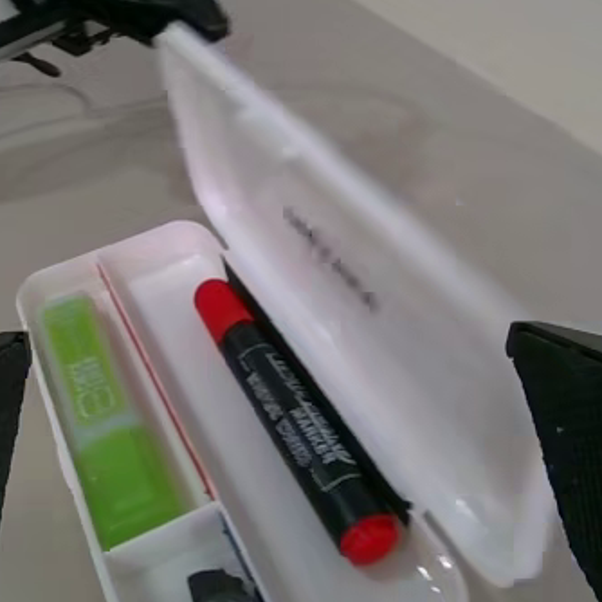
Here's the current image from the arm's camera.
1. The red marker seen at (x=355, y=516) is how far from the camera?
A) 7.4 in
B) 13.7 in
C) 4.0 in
A
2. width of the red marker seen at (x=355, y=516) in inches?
0.7 in
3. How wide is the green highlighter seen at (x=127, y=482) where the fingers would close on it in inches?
0.9 in
